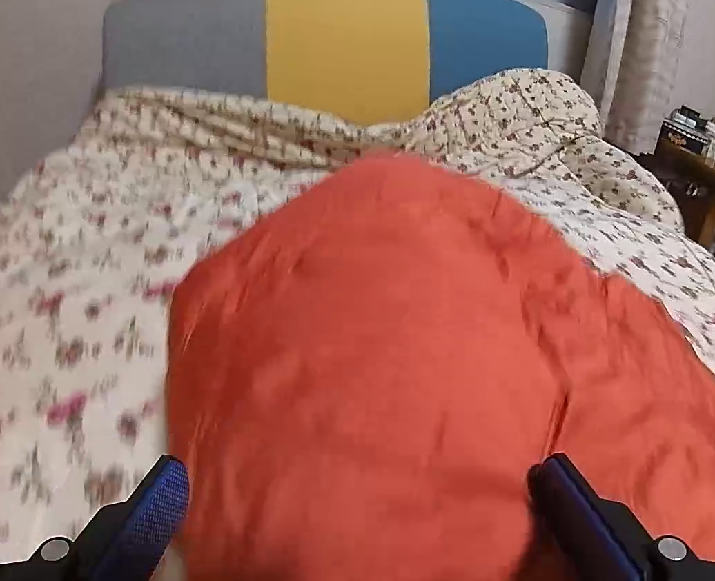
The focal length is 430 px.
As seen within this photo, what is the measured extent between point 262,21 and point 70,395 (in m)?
0.870

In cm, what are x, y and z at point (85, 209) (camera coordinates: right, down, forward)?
(-38.7, -12.8, 51.5)

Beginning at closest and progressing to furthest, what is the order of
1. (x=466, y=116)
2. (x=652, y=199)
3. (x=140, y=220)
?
(x=140, y=220), (x=652, y=199), (x=466, y=116)

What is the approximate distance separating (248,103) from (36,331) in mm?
691

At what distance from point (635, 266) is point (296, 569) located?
46.5 centimetres

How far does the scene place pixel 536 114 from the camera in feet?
3.142

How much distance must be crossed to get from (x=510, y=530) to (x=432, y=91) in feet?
3.308

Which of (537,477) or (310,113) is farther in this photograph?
(310,113)

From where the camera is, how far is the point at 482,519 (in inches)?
3.62

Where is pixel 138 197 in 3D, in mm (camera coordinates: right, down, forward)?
(-329, -150, 576)

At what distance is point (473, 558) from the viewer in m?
0.084

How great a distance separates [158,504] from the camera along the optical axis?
0.276ft

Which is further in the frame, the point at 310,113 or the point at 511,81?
the point at 511,81

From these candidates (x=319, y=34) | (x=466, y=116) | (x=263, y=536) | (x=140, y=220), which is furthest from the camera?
(x=466, y=116)

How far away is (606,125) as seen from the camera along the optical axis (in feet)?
3.952

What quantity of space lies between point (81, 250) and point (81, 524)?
291 millimetres

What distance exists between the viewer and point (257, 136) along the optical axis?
0.844m

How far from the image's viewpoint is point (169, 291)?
30.7cm

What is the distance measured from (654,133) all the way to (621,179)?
69.4 cm

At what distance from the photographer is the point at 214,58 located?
794 millimetres

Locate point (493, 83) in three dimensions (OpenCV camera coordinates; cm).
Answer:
(33.2, -52.7, 94.3)

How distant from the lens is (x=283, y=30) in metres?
0.805

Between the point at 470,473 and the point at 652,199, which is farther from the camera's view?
the point at 652,199
